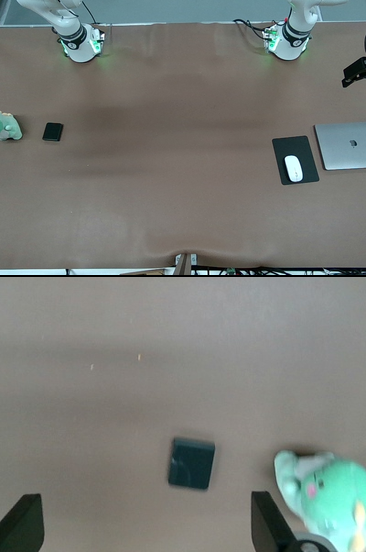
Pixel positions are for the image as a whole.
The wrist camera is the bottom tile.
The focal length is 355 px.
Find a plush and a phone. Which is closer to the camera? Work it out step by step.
Plush: at (331, 502), depth ~ 44.5 cm
Phone: at (192, 463), depth ~ 61.1 cm
Depths: 44.5 < 61.1
Closer: plush
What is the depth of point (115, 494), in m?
0.636
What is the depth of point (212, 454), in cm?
60.6
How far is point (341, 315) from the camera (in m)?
0.573
